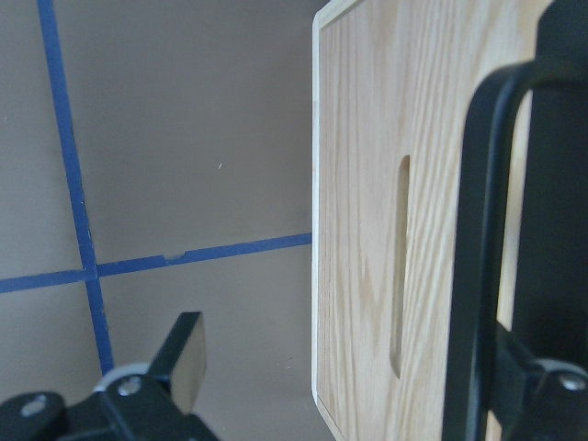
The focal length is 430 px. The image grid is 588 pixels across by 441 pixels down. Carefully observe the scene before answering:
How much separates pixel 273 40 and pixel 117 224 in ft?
0.61

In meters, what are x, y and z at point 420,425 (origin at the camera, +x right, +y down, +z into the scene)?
(0.062, 0.108, 0.224)

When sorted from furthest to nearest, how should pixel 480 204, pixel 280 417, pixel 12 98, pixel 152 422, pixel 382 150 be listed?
pixel 280 417 → pixel 12 98 → pixel 382 150 → pixel 480 204 → pixel 152 422

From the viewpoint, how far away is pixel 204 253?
0.35 m

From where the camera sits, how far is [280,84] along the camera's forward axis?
0.34 m

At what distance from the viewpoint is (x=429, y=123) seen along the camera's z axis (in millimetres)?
203

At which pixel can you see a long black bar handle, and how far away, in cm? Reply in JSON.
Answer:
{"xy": [484, 276], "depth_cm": 12.1}

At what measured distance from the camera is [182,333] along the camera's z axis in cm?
12.7

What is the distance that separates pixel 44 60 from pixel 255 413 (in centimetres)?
33.0

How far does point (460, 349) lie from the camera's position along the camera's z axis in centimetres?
13.0

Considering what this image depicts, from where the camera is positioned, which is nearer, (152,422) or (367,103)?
(152,422)

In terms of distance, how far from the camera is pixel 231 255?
1.172 ft

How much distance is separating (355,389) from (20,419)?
246 millimetres

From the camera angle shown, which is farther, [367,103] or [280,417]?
[280,417]

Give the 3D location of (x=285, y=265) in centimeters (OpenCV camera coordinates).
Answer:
(-1.4, 4.1, 37.3)

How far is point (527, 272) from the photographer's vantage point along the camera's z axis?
0.15 meters

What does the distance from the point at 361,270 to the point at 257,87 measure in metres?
0.17

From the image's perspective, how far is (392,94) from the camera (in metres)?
0.23
